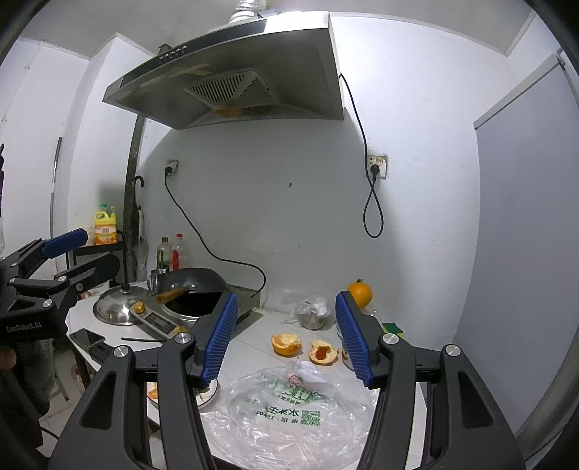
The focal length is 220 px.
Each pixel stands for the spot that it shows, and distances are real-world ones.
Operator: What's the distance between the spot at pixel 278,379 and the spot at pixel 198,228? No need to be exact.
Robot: Approx. 80 cm.
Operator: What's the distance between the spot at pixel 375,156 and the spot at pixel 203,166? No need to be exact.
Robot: Approx. 79 cm.
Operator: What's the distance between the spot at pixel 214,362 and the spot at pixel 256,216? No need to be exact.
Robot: Approx. 88 cm.
